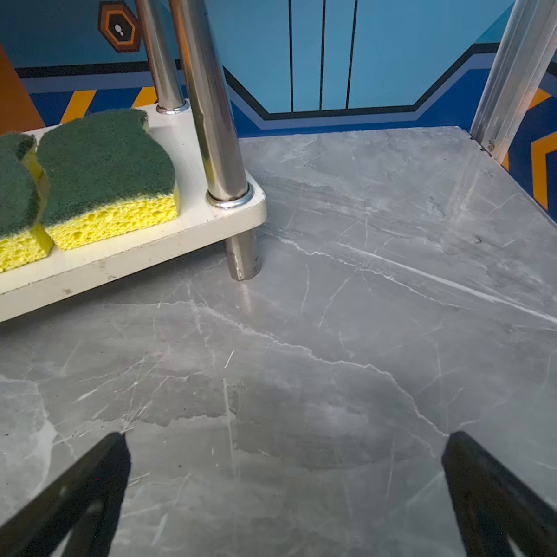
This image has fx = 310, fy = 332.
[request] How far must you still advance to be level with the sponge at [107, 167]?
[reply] Around 0.120m forward.
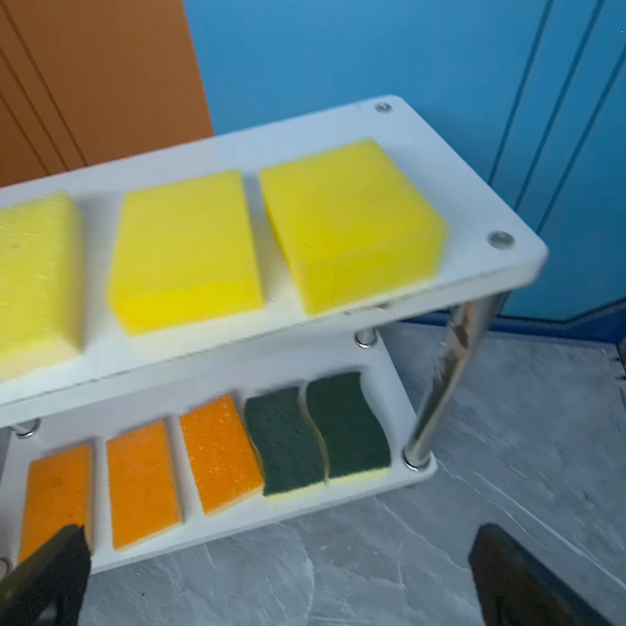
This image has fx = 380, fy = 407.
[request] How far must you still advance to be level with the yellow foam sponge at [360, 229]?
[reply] Around 0.111m forward.
